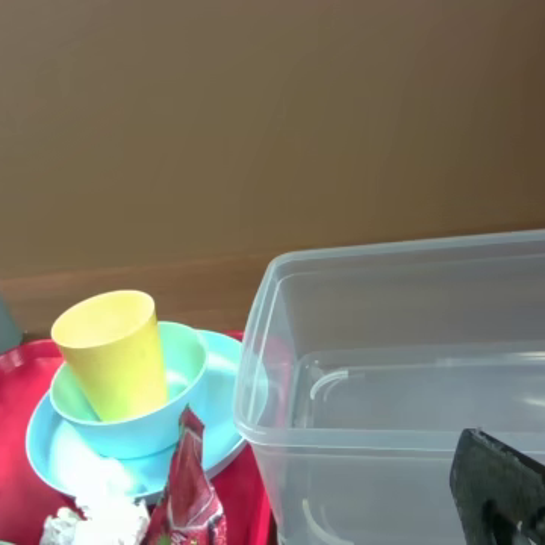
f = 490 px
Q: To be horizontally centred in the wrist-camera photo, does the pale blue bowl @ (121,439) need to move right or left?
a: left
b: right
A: b
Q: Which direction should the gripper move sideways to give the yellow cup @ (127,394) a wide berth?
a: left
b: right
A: b
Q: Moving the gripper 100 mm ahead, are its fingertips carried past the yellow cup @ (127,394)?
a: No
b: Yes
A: a
